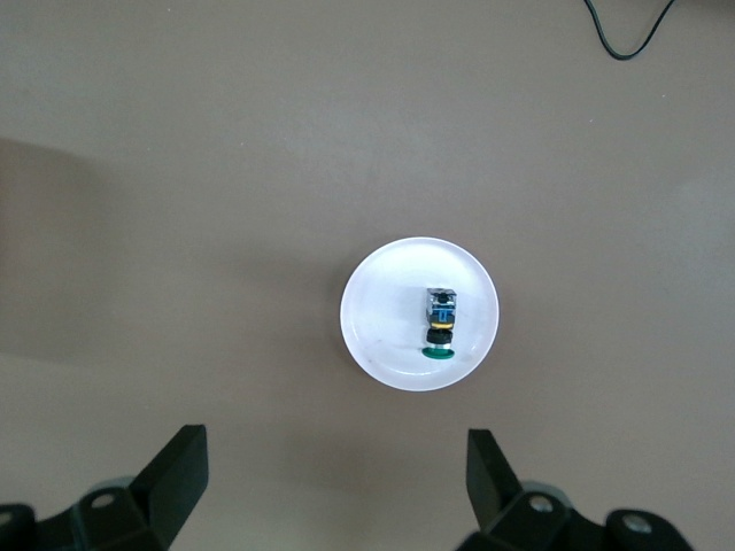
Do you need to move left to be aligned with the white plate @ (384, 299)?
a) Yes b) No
b
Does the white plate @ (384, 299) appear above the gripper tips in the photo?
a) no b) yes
b
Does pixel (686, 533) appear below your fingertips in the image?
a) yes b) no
a
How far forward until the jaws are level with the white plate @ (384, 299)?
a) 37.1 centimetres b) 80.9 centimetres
a
